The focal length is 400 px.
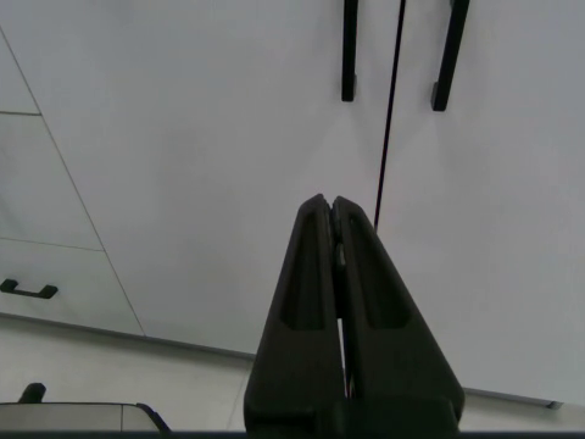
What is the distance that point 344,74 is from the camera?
0.33 m

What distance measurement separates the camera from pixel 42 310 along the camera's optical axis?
2.447 feet

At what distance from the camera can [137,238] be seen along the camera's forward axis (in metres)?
0.55

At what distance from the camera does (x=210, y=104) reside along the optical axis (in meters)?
0.39

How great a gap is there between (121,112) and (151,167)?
0.07 m

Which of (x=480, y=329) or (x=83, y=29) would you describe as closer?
(x=83, y=29)

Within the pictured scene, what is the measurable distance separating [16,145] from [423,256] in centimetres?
50.6

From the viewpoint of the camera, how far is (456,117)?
0.34 meters

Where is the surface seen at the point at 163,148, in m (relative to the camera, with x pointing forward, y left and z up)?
(0.442, 0.141, 0.078)

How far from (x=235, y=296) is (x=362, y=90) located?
353mm

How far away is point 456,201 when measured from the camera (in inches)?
15.58

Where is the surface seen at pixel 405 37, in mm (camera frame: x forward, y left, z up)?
(312, -89, 144)

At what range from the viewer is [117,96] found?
414 millimetres

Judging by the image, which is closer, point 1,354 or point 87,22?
point 87,22

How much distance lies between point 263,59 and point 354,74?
3.33 inches

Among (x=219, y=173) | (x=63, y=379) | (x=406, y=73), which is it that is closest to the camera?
(x=406, y=73)

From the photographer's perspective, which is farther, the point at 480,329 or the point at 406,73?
the point at 480,329

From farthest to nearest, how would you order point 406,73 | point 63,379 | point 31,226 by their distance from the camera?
point 63,379 > point 31,226 > point 406,73

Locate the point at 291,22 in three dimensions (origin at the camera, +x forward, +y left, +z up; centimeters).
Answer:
(32.8, 0.0, 16.2)

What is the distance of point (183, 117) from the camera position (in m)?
0.41

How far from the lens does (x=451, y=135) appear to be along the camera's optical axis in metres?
0.35

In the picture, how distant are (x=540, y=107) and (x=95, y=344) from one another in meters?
0.86

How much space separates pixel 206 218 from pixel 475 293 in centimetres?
33.7
